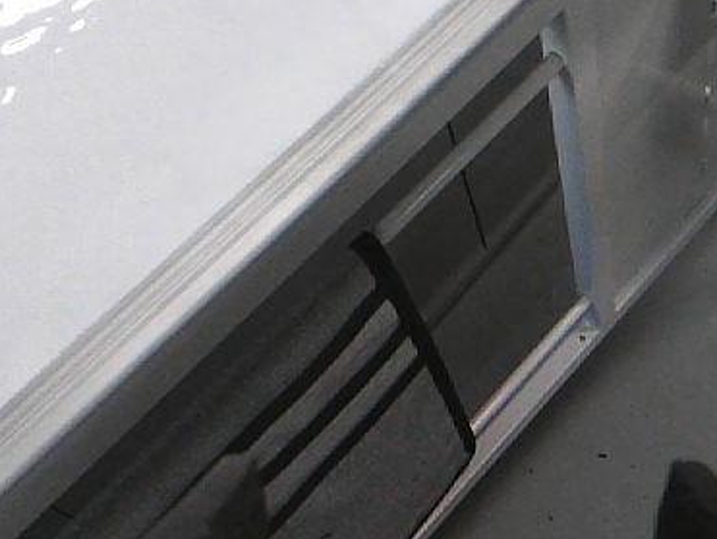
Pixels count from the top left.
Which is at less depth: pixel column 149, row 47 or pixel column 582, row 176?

pixel column 149, row 47

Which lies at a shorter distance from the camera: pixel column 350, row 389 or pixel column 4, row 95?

pixel column 4, row 95

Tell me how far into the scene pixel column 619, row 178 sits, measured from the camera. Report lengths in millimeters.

around 598 millimeters

